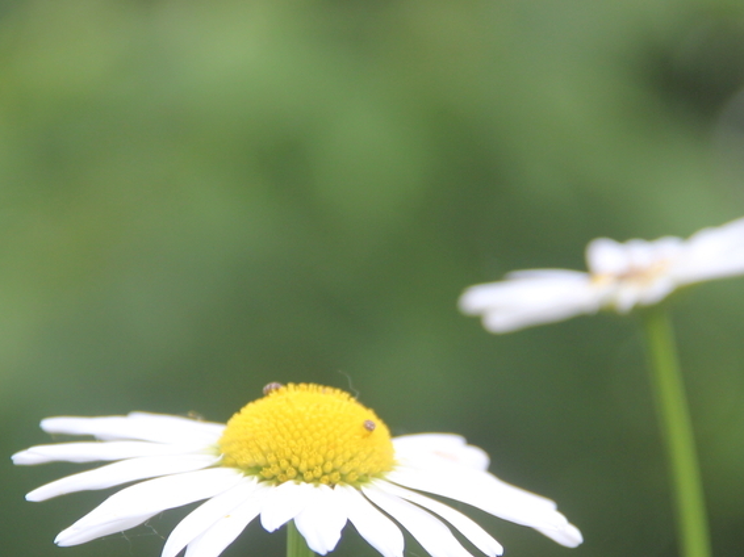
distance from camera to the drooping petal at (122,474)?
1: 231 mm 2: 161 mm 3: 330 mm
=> 2
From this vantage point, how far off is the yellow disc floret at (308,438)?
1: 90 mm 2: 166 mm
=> 2
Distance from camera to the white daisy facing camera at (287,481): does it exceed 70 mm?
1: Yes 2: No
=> 1
